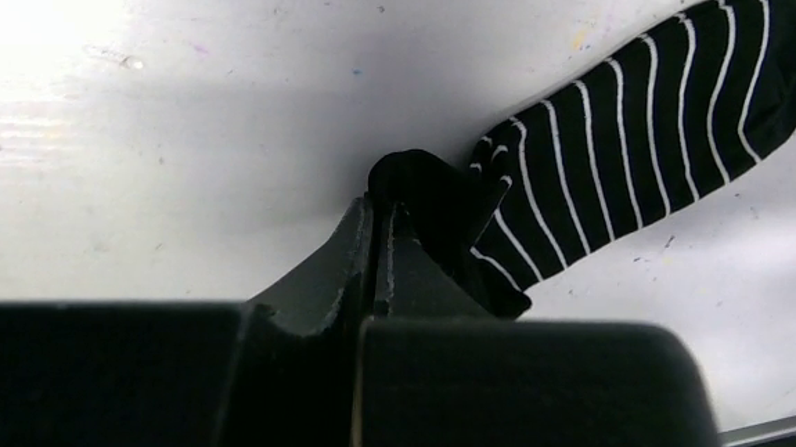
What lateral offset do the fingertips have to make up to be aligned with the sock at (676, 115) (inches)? My estimate is 3.8 inches to the right.
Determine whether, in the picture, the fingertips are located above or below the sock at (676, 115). The fingertips appear below the sock at (676, 115) in the picture.
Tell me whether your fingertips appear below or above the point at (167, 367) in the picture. The fingertips appear above the point at (167, 367) in the picture.
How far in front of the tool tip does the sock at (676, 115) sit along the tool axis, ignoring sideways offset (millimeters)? Close to 43 millimeters.
